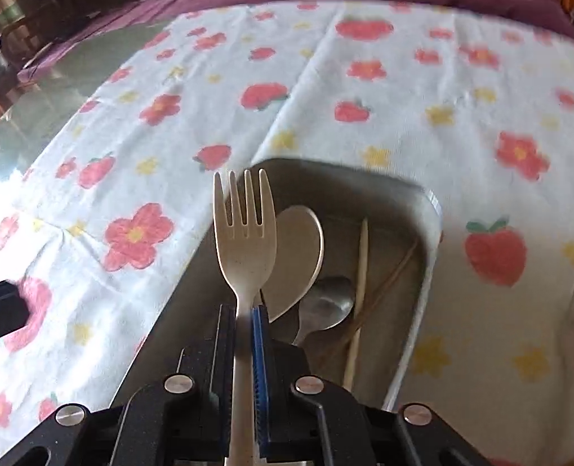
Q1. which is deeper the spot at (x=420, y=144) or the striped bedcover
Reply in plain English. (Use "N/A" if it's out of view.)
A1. N/A

Q2. Let me check the distance from the spot at (x=447, y=431) to the spot at (x=95, y=58). Reply in plain English.
A2. Just about 76.4 cm.

Q3. Depth to the metal tray at pixel (x=424, y=212), please. Reply in plain English. (Use "N/A" if it's out of view.)
A3. Depth: 18.4 cm.

Q4. Give a pixel on the cream plastic fork, and its distance along the optical axis in cm. (Use "N/A" if it's out of view.)
A4. (x=244, y=240), 14.0 cm

Q5. What is the depth value of the cream spoon? Reply in plain English. (Use "N/A" if it's out of view.)
A5. I'd say 20.8 cm.

